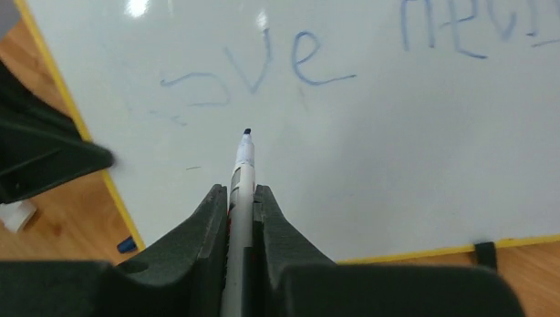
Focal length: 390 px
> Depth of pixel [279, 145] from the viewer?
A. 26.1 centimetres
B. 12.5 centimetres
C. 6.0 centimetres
A.
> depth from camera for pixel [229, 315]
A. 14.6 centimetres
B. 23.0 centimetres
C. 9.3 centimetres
C.
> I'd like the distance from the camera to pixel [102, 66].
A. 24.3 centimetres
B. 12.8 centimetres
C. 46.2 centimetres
A.
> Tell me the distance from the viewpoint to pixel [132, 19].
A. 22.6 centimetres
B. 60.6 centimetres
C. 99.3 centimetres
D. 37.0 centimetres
A.
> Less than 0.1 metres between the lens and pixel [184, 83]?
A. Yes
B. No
B.
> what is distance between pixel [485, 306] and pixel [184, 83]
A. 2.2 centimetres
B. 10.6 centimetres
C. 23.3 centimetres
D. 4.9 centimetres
C.
